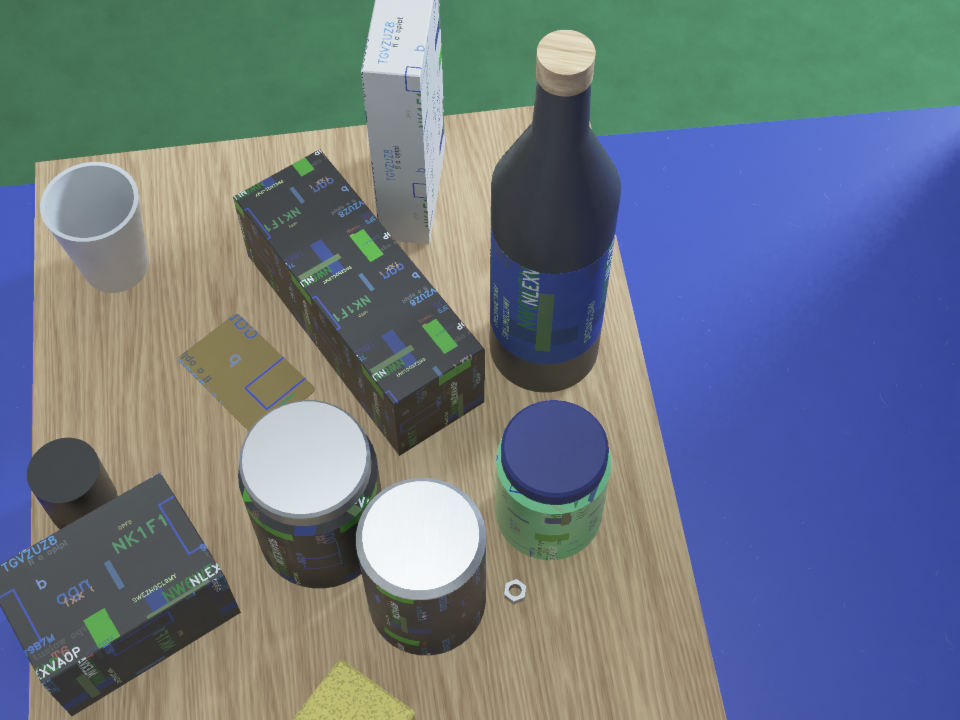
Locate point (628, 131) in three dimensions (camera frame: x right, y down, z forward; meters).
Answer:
(0.195, -0.300, 1.868)

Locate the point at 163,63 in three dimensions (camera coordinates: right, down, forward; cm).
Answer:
(-42.9, -40.2, 192.6)

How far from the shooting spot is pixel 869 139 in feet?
3.54

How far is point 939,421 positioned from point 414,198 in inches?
15.28

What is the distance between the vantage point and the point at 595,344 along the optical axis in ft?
3.12

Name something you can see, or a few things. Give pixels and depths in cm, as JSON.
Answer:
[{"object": "box", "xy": [362, 301], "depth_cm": 92.1}, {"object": "nut", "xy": [515, 585], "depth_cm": 90.0}]

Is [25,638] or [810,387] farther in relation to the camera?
[810,387]

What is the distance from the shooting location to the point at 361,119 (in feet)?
6.16

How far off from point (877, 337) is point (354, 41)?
3.717 feet

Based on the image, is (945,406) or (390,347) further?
(945,406)

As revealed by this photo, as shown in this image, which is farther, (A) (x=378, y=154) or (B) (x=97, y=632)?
(A) (x=378, y=154)

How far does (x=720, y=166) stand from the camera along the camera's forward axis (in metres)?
1.07

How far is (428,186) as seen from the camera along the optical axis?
98.3cm

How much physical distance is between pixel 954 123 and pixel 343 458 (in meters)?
0.57

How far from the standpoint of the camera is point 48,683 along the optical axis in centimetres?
80.8

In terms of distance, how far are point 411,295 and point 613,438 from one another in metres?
0.17

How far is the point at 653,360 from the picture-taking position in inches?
38.77

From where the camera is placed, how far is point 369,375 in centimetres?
89.6
